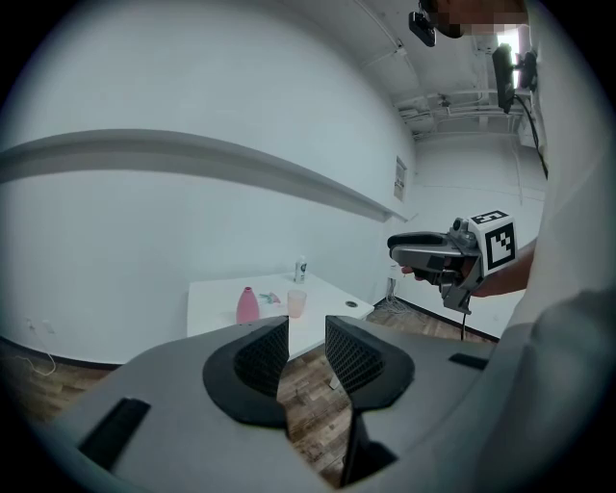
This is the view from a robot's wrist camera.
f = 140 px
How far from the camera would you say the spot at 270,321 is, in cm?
It's roughly 10.2 cm from the lens.
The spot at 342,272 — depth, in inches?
60.5 in from the camera.
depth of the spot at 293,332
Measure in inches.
Somewhere near 18.9 in.
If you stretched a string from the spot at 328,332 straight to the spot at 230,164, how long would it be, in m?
Somewhere around 0.941 m.
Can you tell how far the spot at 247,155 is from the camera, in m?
Looks like 0.706 m.
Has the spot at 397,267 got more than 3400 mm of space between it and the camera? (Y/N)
N
